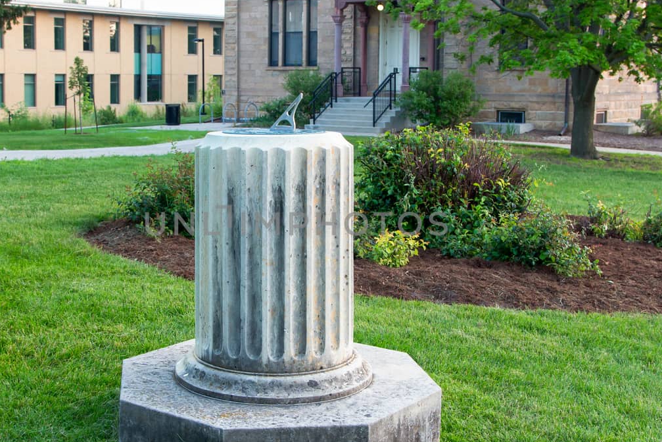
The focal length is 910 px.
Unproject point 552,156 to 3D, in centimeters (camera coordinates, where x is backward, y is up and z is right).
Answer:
(-1962, 137, 474)

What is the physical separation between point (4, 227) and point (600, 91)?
22.4 meters

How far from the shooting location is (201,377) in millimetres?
4003

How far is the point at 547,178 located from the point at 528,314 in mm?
9271

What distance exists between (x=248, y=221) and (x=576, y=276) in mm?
4416

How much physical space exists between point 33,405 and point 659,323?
13.8 ft

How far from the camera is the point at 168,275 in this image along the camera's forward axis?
23.4ft

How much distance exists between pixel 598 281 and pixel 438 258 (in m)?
1.40

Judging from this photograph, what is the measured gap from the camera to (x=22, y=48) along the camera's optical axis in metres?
46.3

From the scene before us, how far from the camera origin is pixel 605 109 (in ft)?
92.3

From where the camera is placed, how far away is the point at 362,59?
2922 cm

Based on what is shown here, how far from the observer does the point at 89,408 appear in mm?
4439

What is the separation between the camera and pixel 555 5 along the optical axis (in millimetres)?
17202

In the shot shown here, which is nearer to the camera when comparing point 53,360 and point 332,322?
point 332,322

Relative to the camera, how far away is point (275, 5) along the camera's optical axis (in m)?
31.3

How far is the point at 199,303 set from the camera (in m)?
4.07

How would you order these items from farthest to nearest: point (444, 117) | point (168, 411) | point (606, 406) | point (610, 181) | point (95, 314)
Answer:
point (444, 117)
point (610, 181)
point (95, 314)
point (606, 406)
point (168, 411)

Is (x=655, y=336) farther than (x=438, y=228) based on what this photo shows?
No

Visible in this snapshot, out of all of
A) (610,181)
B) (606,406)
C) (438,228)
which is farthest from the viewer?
(610,181)

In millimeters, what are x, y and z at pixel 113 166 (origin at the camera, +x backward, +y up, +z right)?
(-15189, 929, -3684)

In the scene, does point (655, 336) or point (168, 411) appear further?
point (655, 336)

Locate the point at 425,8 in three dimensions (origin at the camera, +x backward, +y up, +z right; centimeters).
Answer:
(-1776, 415, 183)

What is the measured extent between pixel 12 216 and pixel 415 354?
5665mm
